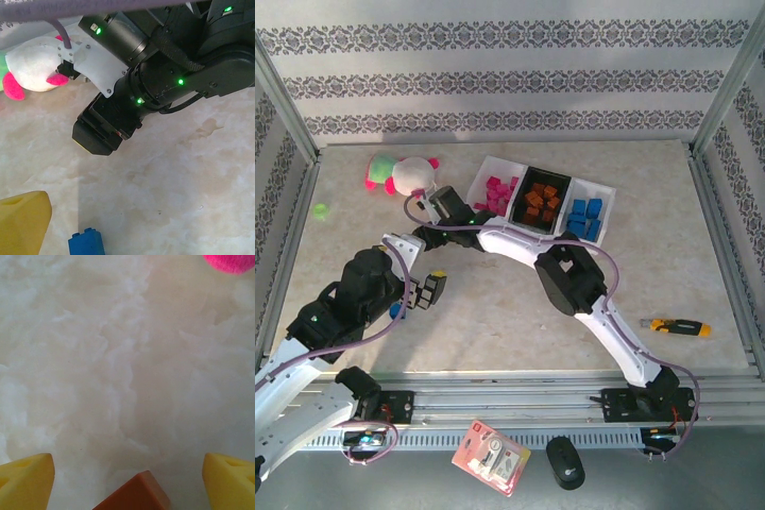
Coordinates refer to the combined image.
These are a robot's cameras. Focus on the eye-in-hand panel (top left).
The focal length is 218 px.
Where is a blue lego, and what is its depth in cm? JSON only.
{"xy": [86, 243], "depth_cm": 25.8}
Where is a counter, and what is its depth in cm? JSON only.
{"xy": [214, 172], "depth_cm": 32.0}
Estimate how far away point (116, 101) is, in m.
0.259
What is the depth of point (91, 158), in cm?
35.1
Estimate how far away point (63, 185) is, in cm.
33.2
